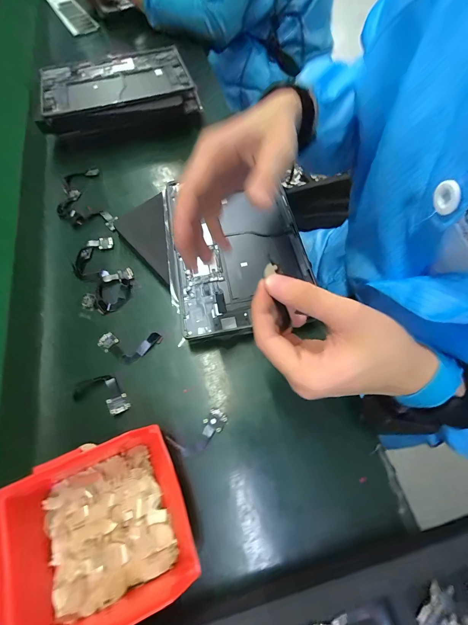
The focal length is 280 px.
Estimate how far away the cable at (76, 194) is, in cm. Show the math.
Edge pixels: (78, 172), (78, 227)
Actual span ≈ 8.8 cm
Span in the image = 227 - 172 = 55 px
Distance from the camera = focal length × actual span / span in the image = 280 × 8.8 / 55 = 44.8 cm
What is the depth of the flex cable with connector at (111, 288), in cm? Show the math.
Edge pixels: (83, 296), (131, 295)
Actual span ≈ 6.3 cm
Span in the image = √((131 - 83)² + (296 - 295)²) = 48 px
Distance from the camera = focal length × actual span / span in the image = 280 × 6.3 / 48 = 36.8 cm
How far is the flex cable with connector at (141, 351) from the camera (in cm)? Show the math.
Edge pixels: (97, 342), (161, 341)
Actual span ≈ 7.7 cm
Span in the image = √((161 - 97)² + (342 - 341)²) = 64 px
Distance from the camera = focal length × actual span / span in the image = 280 × 7.7 / 64 = 33.7 cm
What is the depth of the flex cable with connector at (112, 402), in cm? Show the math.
Edge pixels: (76, 385), (130, 407)
Actual span ≈ 6.6 cm
Span in the image = √((130 - 76)² + (407 - 385)²) = 58 px
Distance from the camera = focal length × actual span / span in the image = 280 × 6.6 / 58 = 31.9 cm
